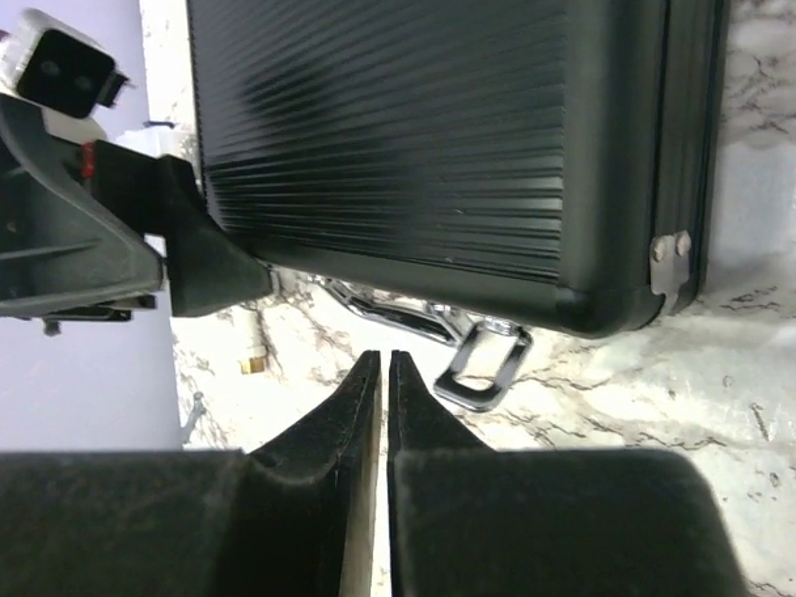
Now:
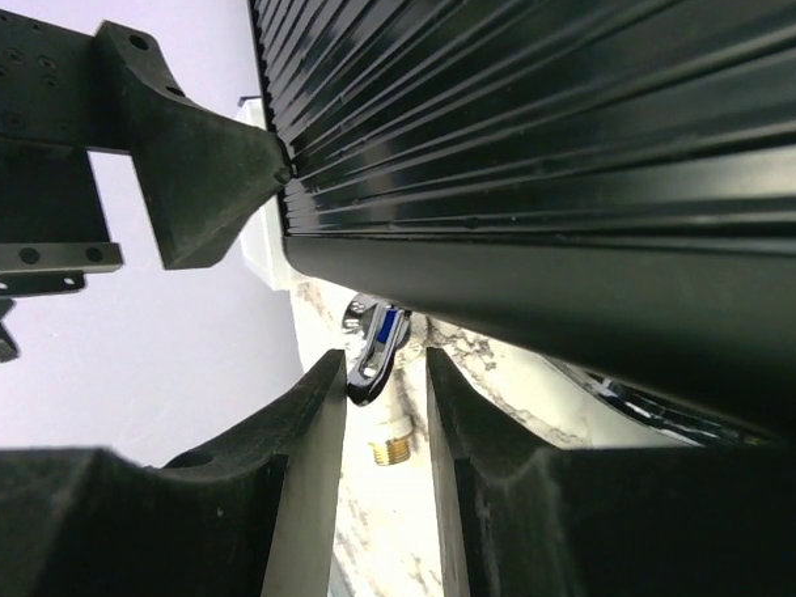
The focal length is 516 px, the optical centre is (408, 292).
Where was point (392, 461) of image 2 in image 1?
[252, 371]
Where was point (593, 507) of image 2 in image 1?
on the gripper
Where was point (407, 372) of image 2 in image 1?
[265, 316]
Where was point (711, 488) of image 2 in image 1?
on the gripper
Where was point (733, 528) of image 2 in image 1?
on the gripper
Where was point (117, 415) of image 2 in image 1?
out of view
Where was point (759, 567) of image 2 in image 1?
on the gripper
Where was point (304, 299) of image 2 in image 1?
hidden
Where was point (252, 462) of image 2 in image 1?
on the gripper
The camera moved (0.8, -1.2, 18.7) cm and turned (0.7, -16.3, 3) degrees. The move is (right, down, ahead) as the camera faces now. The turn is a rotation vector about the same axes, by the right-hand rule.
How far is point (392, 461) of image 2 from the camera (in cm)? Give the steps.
In image 1: (252, 371)
Lens distortion: small
Corrected for the turn = (252, 371) rotated by (-0.7, 16.3, -3) degrees = (407, 378)
Disparity in y = 378 - 461 = -83 px
Pixels from centre = 378 - 292 = 86 px
Depth = (focal length * move down - pixels from centre * move ahead) / disparity = (516 * (-1.2) - 86 * 18.7) / (-83) = (-619.2 - 1608.2) / (-83) = -2227.4 / (-83) = 26.8 cm
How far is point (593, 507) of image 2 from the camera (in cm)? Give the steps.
In image 1: it moves with the camera, so can't triangulate
Depth ≈ 3.2 cm
